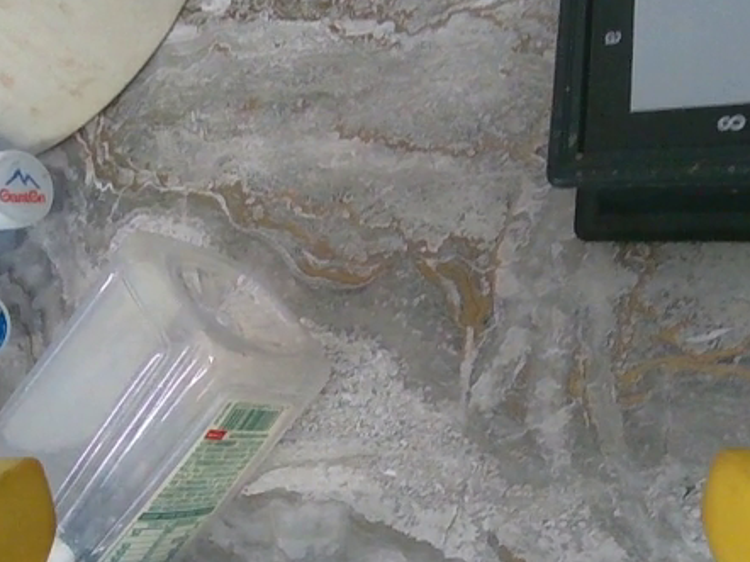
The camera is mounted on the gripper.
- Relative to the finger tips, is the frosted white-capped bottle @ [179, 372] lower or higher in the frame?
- Higher
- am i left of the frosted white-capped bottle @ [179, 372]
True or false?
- False
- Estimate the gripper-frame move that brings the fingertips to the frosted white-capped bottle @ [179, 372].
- 48 millimeters to the left, 28 millimeters down, 64 millimeters forward
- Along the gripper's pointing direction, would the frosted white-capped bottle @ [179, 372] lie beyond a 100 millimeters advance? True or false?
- False
